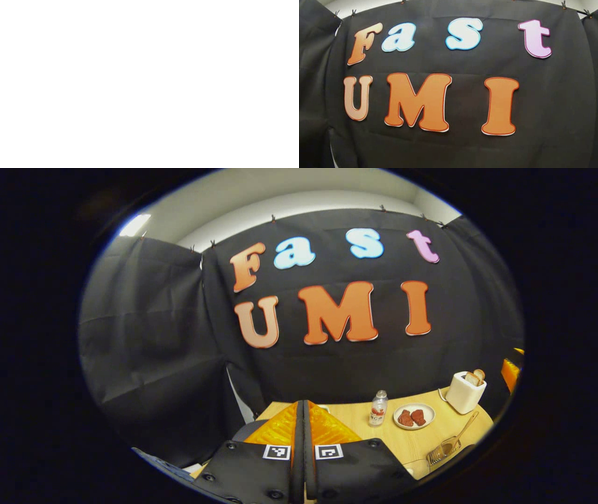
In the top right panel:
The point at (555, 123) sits 64.2 centimeters from the camera.
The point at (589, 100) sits 61.8 centimeters from the camera.
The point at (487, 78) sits 75.7 centimeters from the camera.
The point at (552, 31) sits 77.9 centimeters from the camera.
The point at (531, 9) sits 82.8 centimeters from the camera.
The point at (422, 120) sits 76.8 centimeters from the camera.
